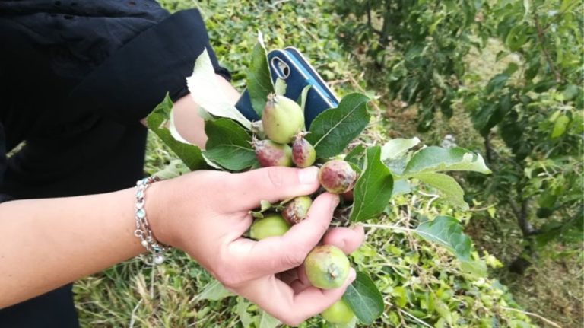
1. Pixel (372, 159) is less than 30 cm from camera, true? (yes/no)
No.
